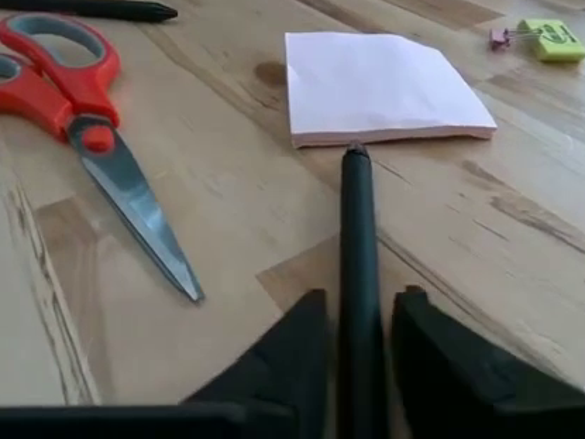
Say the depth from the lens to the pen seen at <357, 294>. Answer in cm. 10.0 cm
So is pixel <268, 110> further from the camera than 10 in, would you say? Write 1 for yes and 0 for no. 0
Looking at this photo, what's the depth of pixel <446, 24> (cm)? 22.5 cm
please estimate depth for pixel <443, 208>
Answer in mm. 130 mm
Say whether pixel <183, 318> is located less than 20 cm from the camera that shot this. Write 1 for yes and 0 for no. 1
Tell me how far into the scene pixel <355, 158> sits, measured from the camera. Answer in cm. 13.7 cm
